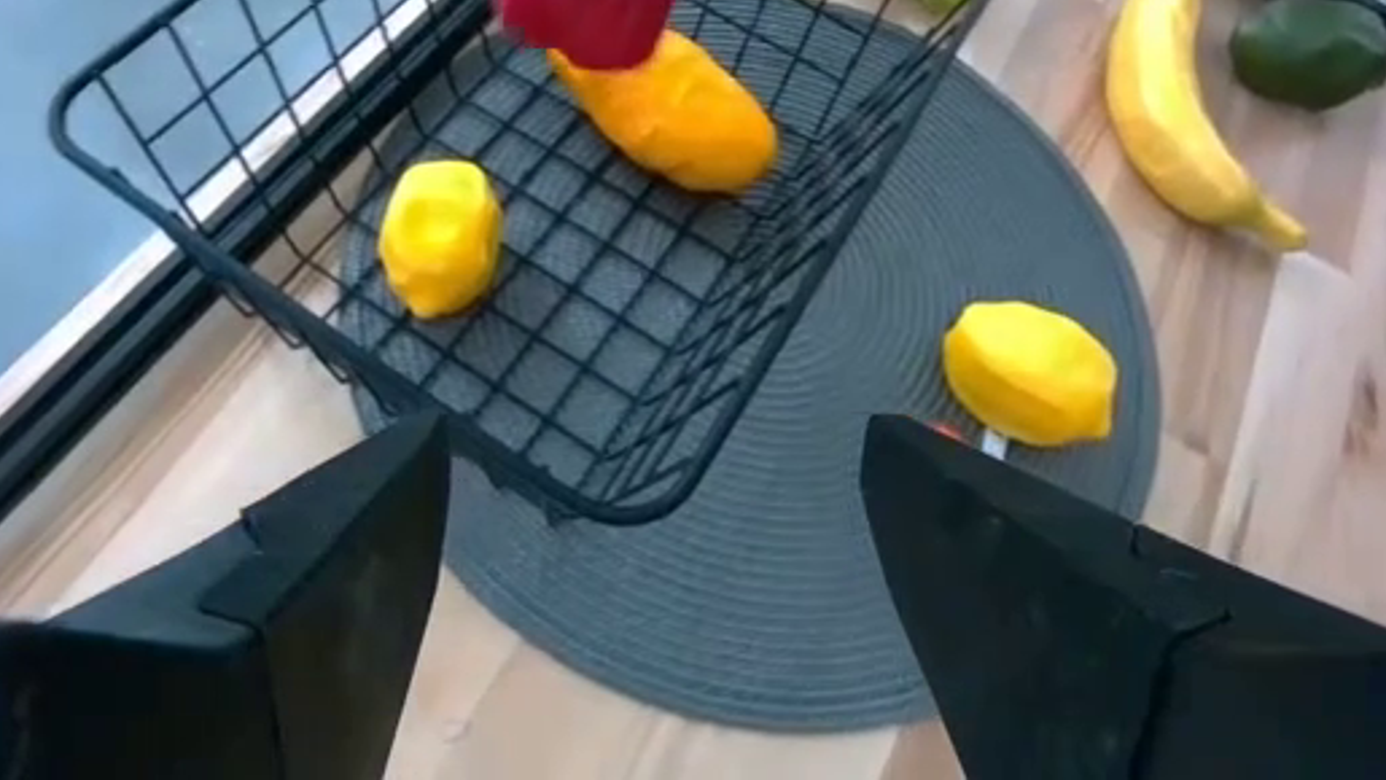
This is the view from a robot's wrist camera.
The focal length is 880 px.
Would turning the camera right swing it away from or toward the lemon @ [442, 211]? away from
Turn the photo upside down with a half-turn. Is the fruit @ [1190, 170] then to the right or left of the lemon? left
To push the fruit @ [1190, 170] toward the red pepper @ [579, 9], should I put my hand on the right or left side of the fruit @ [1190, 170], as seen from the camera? right
